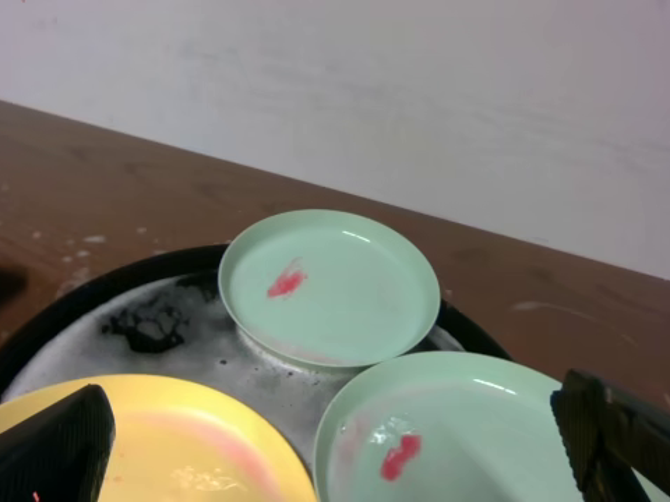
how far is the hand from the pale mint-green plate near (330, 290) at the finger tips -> Approximately 313 mm.
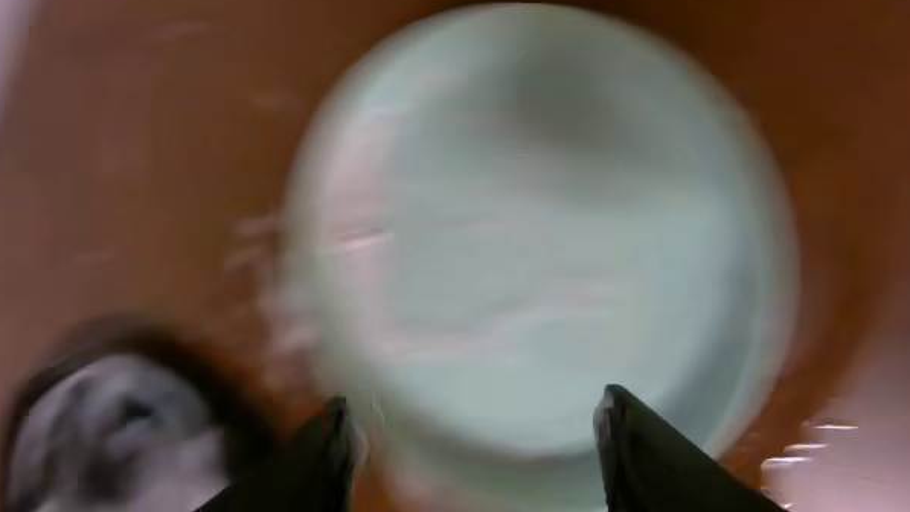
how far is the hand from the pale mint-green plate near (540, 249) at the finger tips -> Approximately 123 mm.
